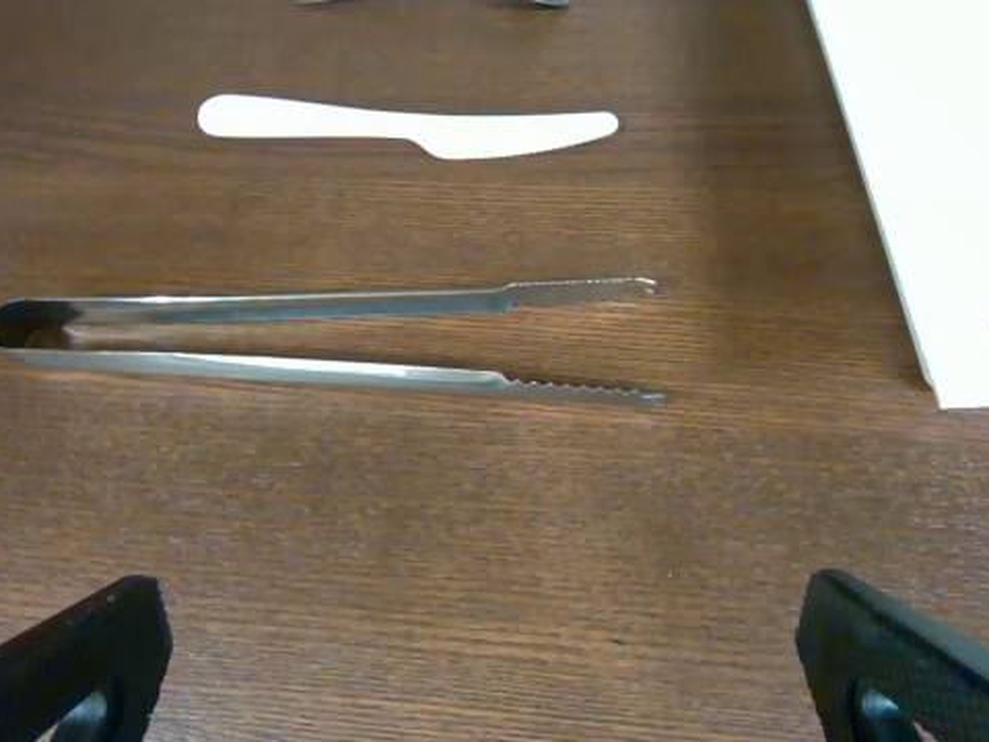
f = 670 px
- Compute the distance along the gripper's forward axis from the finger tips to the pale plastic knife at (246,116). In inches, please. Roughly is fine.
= 9
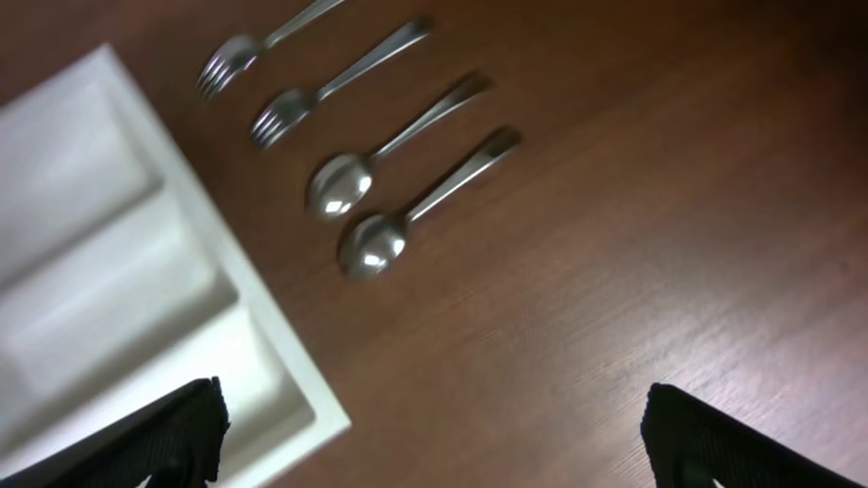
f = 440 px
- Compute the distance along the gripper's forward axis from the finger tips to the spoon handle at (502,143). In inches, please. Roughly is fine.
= 12
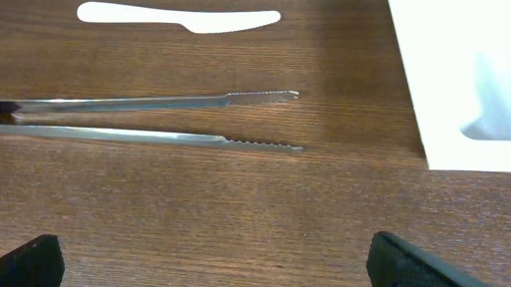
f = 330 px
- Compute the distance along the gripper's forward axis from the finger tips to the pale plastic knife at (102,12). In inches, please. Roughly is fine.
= 9
